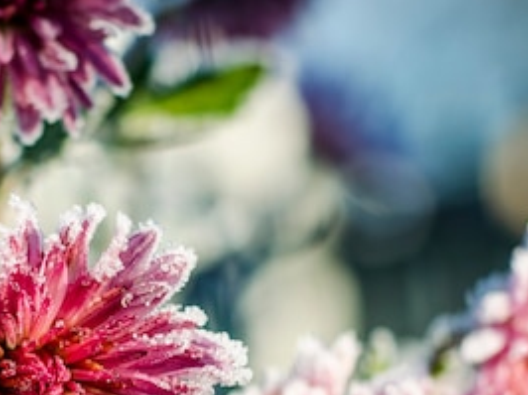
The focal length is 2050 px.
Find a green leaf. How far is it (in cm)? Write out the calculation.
Pixel: (197, 94)
Opposite edges: (122, 112), (263, 76)
Apparent span = √((263 − 122)² + (112 − 76)²) = 146 px
True span ≈ 2.3 cm
Depth = focal length × true span / apparent span = 2050 × 2.3 / 146 = 32.3 cm
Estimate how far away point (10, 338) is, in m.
0.232
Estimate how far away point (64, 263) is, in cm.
22.8
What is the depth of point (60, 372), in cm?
23.4
